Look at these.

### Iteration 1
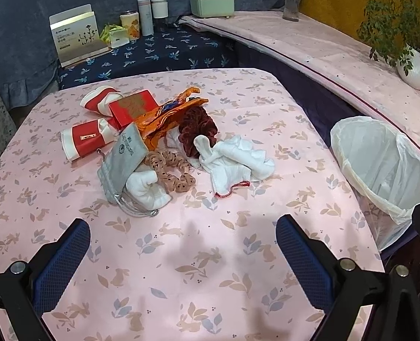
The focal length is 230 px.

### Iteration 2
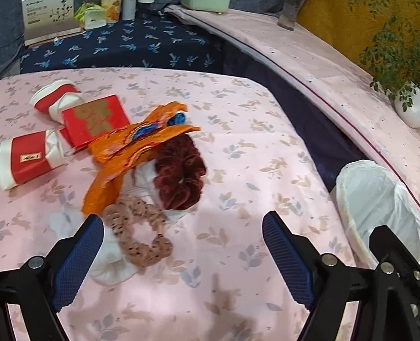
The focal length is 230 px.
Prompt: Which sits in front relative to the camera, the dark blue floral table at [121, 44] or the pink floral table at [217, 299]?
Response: The pink floral table

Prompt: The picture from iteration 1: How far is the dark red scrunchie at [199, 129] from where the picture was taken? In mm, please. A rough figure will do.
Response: Approx. 336 mm

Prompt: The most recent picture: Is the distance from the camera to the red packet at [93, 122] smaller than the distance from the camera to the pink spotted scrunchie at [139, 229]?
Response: No

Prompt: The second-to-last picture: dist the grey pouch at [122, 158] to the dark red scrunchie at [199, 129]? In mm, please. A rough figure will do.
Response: Approx. 122 mm

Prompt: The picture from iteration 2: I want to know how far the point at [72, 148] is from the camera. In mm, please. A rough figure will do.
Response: Approx. 270 mm

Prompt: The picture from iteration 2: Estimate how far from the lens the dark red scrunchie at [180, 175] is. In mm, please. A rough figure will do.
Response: Approx. 234 mm

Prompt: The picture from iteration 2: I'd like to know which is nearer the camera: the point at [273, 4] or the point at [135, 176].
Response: The point at [135, 176]

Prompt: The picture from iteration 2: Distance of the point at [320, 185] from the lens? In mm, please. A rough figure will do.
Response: Approx. 328 mm

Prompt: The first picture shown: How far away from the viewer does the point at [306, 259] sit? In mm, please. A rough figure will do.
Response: Approx. 85 mm

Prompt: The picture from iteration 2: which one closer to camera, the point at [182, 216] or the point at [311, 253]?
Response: The point at [311, 253]

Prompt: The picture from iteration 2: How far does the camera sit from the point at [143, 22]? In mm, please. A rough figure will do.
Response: Approx. 762 mm

